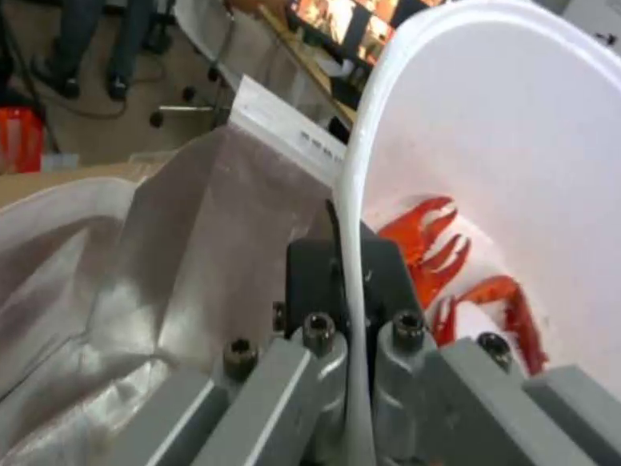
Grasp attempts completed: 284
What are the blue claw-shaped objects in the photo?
The claw-shaped objects are red, not blue.
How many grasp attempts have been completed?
284 grasp attempts
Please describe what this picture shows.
A gripper is at the rim of a white, bowl-like container holding red claw-shaped objects, with a silvery sheet or bag to the left and a person's legs, a chair and a screen in the background.
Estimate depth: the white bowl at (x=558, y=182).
Roughly 21.4 centimetres from the viewpoint.
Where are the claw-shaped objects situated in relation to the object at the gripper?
They are inside the white, bowl-like container.
